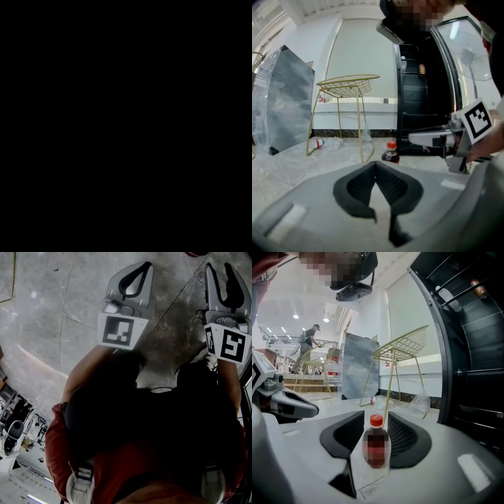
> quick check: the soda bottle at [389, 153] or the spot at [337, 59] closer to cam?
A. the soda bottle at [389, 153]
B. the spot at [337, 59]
A. the soda bottle at [389, 153]
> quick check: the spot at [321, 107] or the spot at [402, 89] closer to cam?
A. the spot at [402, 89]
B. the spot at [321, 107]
A. the spot at [402, 89]
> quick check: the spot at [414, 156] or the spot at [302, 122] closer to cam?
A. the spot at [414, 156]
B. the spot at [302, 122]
A. the spot at [414, 156]
